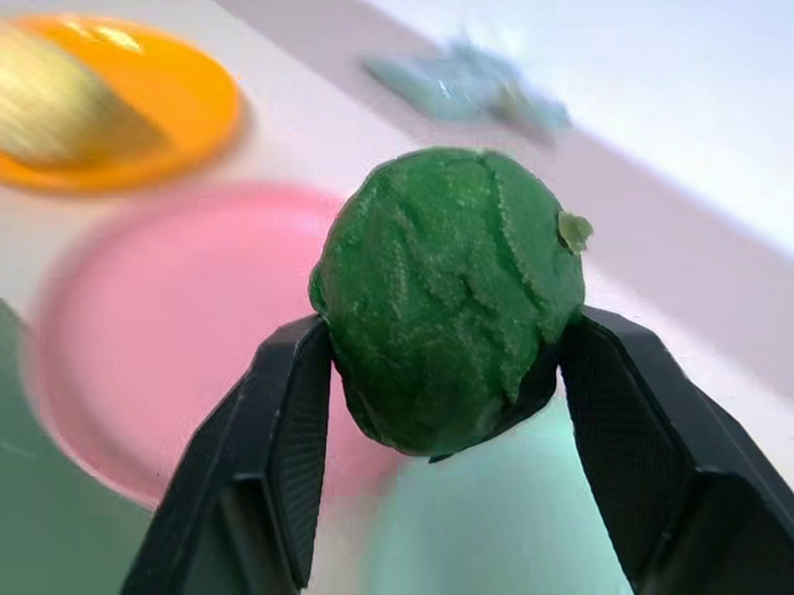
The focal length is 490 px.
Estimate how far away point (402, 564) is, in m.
0.186
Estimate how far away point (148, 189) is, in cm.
29.8
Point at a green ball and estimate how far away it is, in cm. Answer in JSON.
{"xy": [447, 299], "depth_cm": 7.7}
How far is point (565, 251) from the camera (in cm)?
8.7
